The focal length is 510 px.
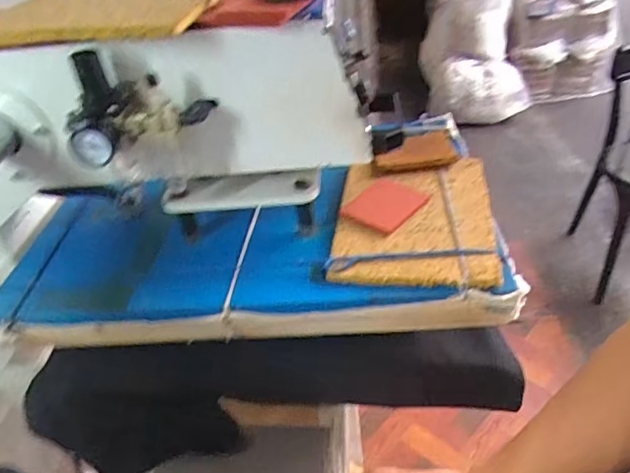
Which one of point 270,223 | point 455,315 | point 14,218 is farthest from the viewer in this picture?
point 14,218

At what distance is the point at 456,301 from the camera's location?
550 millimetres

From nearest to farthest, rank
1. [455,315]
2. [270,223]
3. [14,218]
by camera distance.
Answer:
[455,315] < [270,223] < [14,218]

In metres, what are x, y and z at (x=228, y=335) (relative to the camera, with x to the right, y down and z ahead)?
(-0.101, 0.116, 0.591)

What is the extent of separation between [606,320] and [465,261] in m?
1.643

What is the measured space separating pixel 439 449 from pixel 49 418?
1.181m

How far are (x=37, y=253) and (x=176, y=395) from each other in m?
0.277

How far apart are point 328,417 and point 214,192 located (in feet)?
1.116

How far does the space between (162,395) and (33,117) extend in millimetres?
391

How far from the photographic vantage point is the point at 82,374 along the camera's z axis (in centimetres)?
68.0

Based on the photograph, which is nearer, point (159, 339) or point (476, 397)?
point (159, 339)

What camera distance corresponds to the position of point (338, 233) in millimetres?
628

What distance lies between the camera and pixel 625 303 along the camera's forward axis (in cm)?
194.6

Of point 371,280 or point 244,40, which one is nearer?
point 244,40

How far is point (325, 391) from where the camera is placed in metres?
0.679

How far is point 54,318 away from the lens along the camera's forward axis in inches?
23.63

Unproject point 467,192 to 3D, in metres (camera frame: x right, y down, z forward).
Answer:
(0.201, -0.057, 0.666)

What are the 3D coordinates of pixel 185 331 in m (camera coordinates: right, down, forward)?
(-0.150, 0.111, 0.589)

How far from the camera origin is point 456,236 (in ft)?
1.982

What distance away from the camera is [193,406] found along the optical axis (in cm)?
70.3

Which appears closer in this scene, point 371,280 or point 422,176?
point 371,280

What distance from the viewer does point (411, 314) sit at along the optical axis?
0.565 m

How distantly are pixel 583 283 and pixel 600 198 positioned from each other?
46.9cm
